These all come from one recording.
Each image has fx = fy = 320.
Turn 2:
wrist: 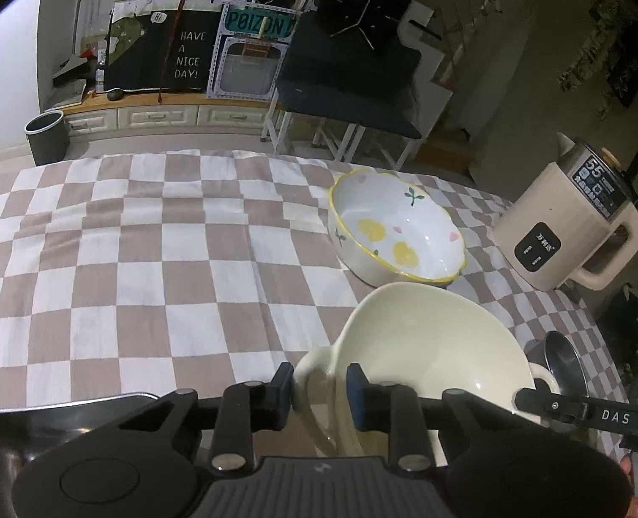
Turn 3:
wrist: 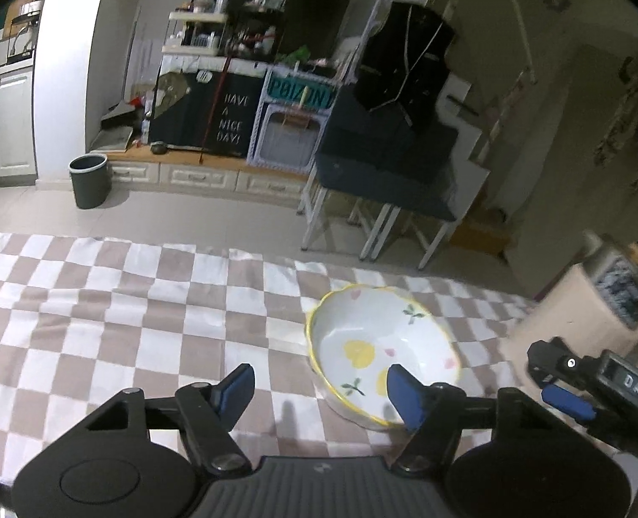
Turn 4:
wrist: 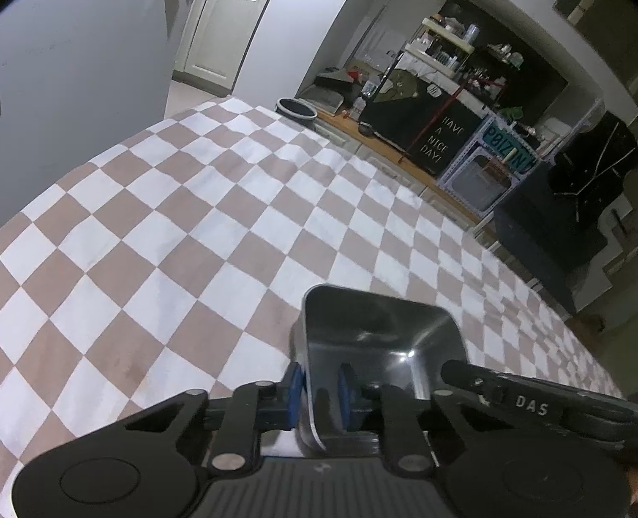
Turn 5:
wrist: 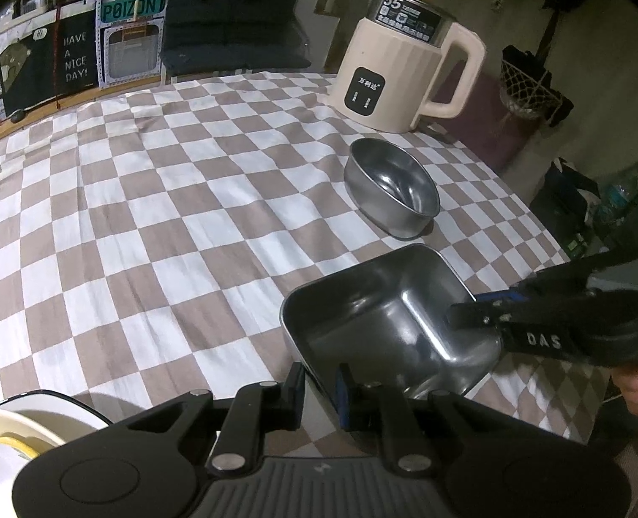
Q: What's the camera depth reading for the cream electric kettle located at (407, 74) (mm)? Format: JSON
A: {"value_mm": 361}
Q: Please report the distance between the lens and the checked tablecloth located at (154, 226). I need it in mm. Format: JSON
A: {"value_mm": 233}
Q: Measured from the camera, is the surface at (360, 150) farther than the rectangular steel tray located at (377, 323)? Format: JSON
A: {"value": true}
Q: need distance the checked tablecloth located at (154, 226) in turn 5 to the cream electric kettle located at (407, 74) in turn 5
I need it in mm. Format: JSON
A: {"value_mm": 359}
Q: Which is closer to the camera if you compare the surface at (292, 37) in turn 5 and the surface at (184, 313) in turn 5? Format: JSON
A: {"value": "surface at (184, 313) in turn 5"}
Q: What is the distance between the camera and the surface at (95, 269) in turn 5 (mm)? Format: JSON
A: {"value_mm": 195}
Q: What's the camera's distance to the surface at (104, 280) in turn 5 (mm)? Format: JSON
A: {"value_mm": 193}
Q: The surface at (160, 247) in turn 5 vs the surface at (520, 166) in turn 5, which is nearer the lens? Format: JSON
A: {"value": "surface at (160, 247) in turn 5"}
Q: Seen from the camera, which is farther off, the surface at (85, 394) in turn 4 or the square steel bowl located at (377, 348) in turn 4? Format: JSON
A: {"value": "square steel bowl located at (377, 348) in turn 4"}
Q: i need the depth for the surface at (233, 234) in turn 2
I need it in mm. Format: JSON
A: {"value_mm": 264}
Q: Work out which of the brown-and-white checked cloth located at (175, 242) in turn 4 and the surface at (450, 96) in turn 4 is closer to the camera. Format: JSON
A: {"value": "brown-and-white checked cloth located at (175, 242) in turn 4"}
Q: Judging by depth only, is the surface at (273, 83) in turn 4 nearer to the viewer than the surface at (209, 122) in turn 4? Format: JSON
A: {"value": false}
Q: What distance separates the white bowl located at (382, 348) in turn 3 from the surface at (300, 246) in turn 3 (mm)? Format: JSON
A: {"value_mm": 1421}
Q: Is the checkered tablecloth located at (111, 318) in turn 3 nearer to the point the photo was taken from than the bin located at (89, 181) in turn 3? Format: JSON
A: {"value": true}
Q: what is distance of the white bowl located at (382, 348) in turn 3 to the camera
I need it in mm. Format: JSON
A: {"value_mm": 298}
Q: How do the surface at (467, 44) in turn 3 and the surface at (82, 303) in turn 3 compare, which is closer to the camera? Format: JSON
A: {"value": "surface at (82, 303) in turn 3"}
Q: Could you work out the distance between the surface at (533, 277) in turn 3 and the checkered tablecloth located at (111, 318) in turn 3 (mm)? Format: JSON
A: {"value_mm": 2762}
